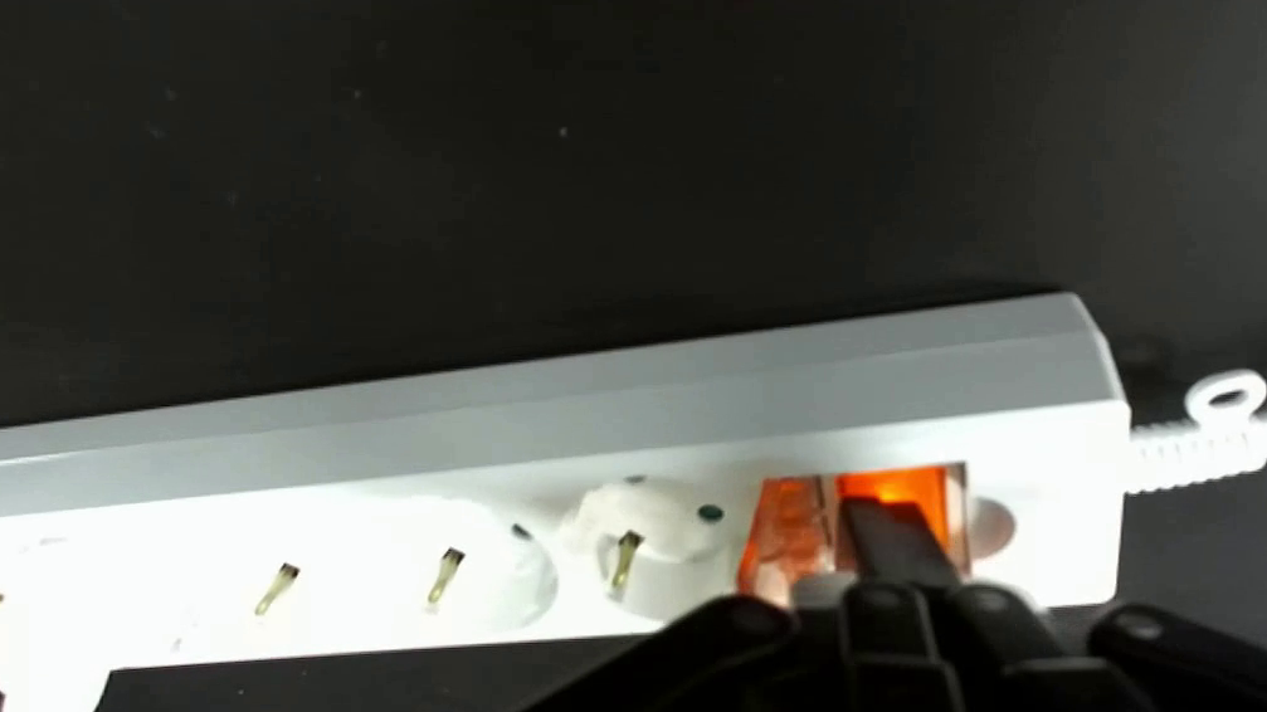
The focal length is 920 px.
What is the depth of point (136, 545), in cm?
19.5
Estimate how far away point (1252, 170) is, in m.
0.17
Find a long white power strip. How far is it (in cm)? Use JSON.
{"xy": [140, 526], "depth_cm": 19.1}
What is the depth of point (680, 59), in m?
0.16
